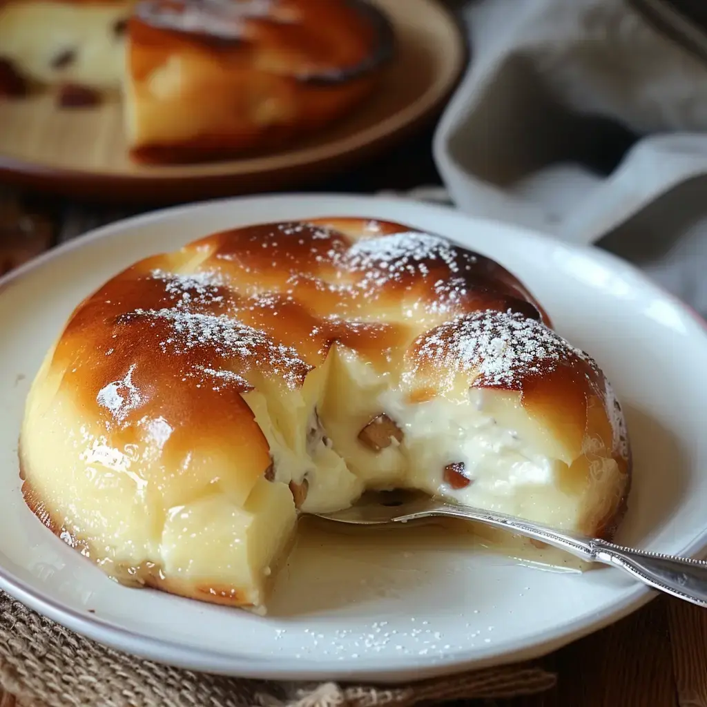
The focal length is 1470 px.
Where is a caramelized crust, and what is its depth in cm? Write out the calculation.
Pixel: (270, 342)
Edges: (29, 405), (585, 354)
Size in the image = sqrt((585 - 29)^2 + (405 - 354)^2) = 558 px
Physical size ≈ 12.5 cm
Distance from the camera = focal length * physical size / size in the image = 1470 * 12.5 / 558 = 32.9 cm
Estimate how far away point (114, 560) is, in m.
0.308
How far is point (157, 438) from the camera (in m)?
0.307
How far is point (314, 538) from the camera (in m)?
0.323
